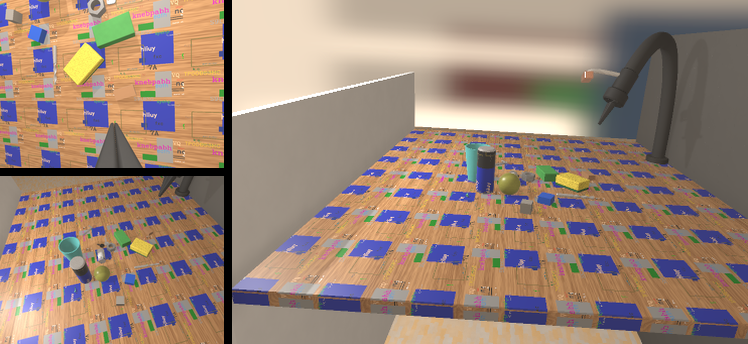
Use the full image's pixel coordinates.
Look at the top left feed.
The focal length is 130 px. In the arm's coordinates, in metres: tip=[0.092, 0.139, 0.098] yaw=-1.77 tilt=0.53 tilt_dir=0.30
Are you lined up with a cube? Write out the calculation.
Cube: pixel (14, 16)
Where the gripper would land: (128, 97)
Gap right in the image ≈ -0.318 m
Gap up in the image ≈ 0.226 m
Image right, in the arm's axes = (cos(yaw), sin(yaw)) = (cos(-1.77), sin(-1.77)) = (-0.198, -0.980)
Image up, in the arm's axes = (-sin(yaw), cos(yaw)) = (0.980, -0.198)
Move = gap right × image right + gap up × image up = -0.318 × (-0.198, -0.980) + 0.226 × (0.980, -0.198) = (0.284, 0.267) m
Target = tip + move = (0.092, 0.139) + (0.284, 0.267) = (0.376, 0.406) m
Distance to move = √(0.284² + 0.267²) = 0.390 m
Lined up (within 0.02 m)? 0.390 ≥ 0.02, so no
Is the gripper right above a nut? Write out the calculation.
Nut: pixel (93, 3)
Where the gripper would land: (128, 97)
Gap right in the image ≈ -0.082 m
Gap up in the image ≈ 0.229 m
Image right, in the arm's axes = (cos(yaw), sin(yaw)) = (cos(-1.77), sin(-1.77)) = (-0.198, -0.980)
Image up, in the arm's axes = (-sin(yaw), cos(yaw)) = (0.980, -0.198)
Move = gap right × image right + gap up × image up = -0.082 × (-0.198, -0.980) + 0.229 × (0.980, -0.198) = (0.241, 0.035) m
Target = tip + move = (0.092, 0.139) + (0.241, 0.035) = (0.333, 0.174) m
Distance to move = √(0.241² + 0.035²) = 0.244 m
Lined up (within 0.02 m)? 0.244 ≥ 0.02, so no
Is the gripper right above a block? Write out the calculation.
Block: pixel (125, 92)
Where the gripper would land: (128, 97)
Gap right in the image ≈ -0.007 m
Gap up in the image ≈ 0.013 m
Image right, in the arm's axes = (cos(yaw), sin(yaw)) = (cos(-1.77), sin(-1.77)) = (-0.198, -0.980)
Image up, in the arm's axes = (-sin(yaw), cos(yaw)) = (0.980, -0.198)
Move = gap right × image right + gap up × image up = -0.007 × (-0.198, -0.980) + 0.013 × (0.980, -0.198) = (0.014, 0.004) m
Target = tip + move = (0.092, 0.139) + (0.014, 0.004) = (0.106, 0.143) m
Distance to move = √(0.014² + 0.004²) = 0.015 m
Lined up (within 0.02 m)? 0.015 < 0.02, so yes
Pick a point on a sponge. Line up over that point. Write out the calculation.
Sponge: pixel (83, 64)
Where the gripper would land: (128, 97)
Gap right in the image ≈ -0.103 m
Gap up in the image ≈ 0.081 m
Image right, in the arm's axes = (cos(yaw), sin(yaw)) = (cos(-1.77), sin(-1.77)) = (-0.198, -0.980)
Image up, in the arm's axes = (-sin(yaw), cos(yaw)) = (0.980, -0.198)
Move = gap right × image right + gap up × image up = -0.103 × (-0.198, -0.980) + 0.081 × (0.980, -0.198) = (0.100, 0.085) m
Target = tip + move = (0.092, 0.139) + (0.100, 0.085) = (0.192, 0.224) m
Distance to move = √(0.100² + 0.085²) = 0.131 m
Already lined up (within 0.02 m)? 0.131 ≥ 0.02, so no
